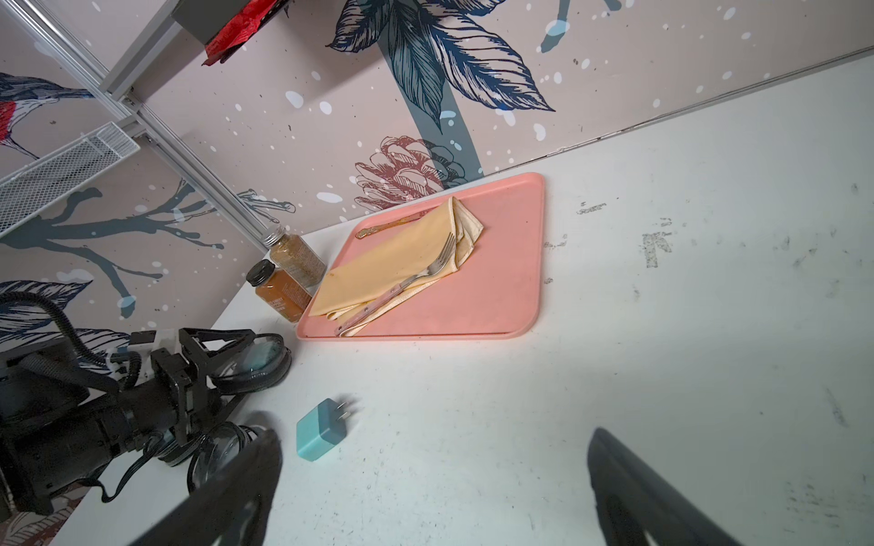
Operator: After turning the picture upside down, would the fork at (438, 264) end up nearer the bottom edge than the teal adapter at (320, 427)?
Robot: Yes
Operator: Scanning the photo bottom row first and moving up, which gets encountered later, the fork at (438, 264) or the teal adapter at (320, 427)?
Robot: The fork
